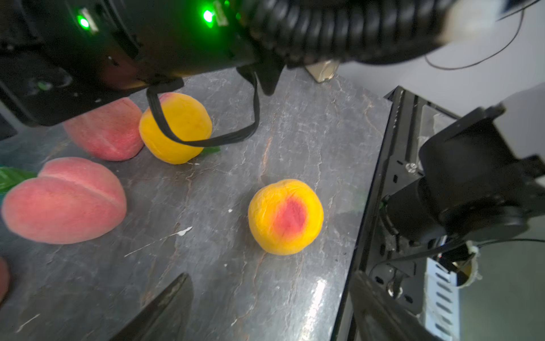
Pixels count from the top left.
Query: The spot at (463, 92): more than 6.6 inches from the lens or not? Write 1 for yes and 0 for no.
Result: 1
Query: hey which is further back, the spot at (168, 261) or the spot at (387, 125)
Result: the spot at (387, 125)
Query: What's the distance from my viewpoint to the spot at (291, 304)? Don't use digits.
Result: eight inches
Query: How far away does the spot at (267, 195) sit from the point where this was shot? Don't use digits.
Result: seven inches
